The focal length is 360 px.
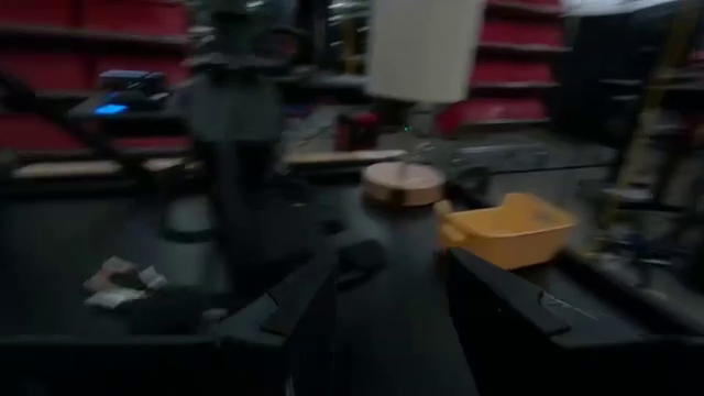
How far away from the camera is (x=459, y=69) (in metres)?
0.524

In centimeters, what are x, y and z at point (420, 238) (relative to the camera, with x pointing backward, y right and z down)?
(-49.5, 8.9, 5.2)

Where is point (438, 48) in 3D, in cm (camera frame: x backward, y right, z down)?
(-49.4, 11.4, -20.9)

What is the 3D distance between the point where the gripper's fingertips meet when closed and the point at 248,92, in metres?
0.180

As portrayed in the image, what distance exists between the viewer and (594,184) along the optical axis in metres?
3.096

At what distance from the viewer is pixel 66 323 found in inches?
12.01

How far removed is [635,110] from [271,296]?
371.5 centimetres

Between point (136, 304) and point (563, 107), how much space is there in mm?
4246

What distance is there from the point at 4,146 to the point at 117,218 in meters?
2.356

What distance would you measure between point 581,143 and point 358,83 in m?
3.750

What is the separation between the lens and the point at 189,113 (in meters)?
0.221

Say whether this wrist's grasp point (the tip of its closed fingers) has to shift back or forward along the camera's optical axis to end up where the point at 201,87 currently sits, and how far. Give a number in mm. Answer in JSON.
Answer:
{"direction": "forward", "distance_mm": 122}

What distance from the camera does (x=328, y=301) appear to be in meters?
0.091

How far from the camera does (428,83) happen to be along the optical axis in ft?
1.669

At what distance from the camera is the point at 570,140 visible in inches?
153.42

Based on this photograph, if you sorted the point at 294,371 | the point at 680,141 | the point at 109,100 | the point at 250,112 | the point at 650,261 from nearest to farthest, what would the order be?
the point at 294,371
the point at 250,112
the point at 109,100
the point at 650,261
the point at 680,141

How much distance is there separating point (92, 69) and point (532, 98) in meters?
3.759

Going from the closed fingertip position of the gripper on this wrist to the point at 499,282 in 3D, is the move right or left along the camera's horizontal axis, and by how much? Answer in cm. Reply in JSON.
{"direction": "right", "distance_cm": 2.2}

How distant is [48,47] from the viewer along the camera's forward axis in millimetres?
1948

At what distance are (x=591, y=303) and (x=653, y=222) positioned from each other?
2.741m

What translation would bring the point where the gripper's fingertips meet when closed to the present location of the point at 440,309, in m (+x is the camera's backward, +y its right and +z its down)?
(-0.253, 0.075, 0.092)

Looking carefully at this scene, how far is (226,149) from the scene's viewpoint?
0.229m

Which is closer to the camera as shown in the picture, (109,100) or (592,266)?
(592,266)

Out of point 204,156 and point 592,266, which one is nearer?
point 204,156

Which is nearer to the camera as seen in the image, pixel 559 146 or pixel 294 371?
pixel 294 371

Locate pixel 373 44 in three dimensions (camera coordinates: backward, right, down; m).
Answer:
(-0.539, 0.026, -0.235)

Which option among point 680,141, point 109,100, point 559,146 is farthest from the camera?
point 559,146
